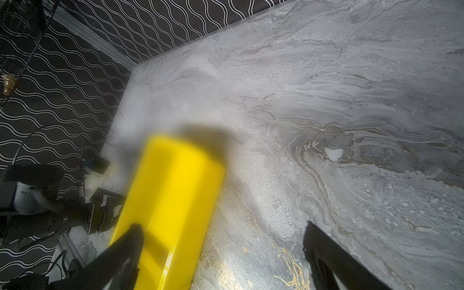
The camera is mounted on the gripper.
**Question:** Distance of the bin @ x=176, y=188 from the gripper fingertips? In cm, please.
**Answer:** 30.4 cm

